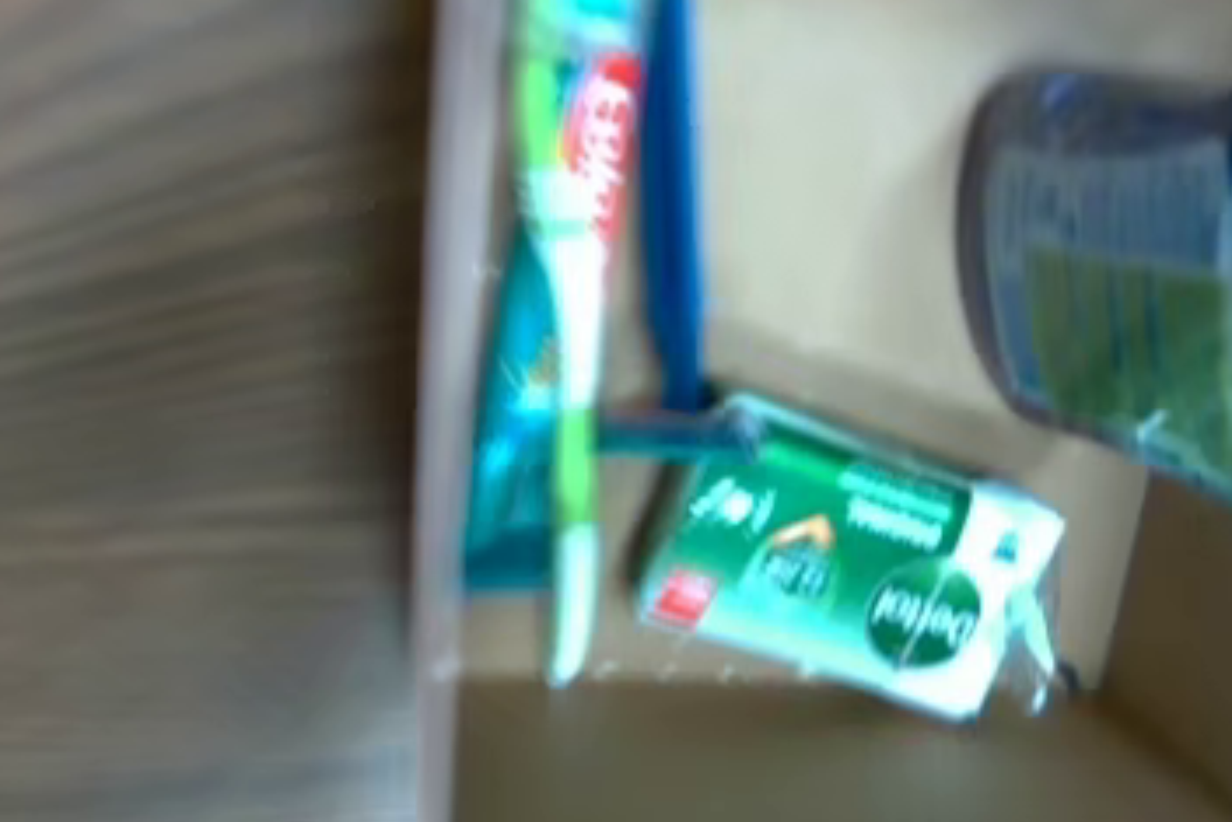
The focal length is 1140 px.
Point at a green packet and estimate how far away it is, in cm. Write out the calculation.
Position in the image: (852, 561)
Opposite edges: (674, 500), (1050, 622)
Span in the image = √((1050 - 674)² + (622 - 500)²) = 395 px
Actual span ≈ 9.4 cm
Distance = focal length · actual span / span in the image = 1140 · 9.4 / 395 = 27.1 cm
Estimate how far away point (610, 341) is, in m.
0.265
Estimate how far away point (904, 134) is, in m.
0.257
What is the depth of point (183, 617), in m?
0.275
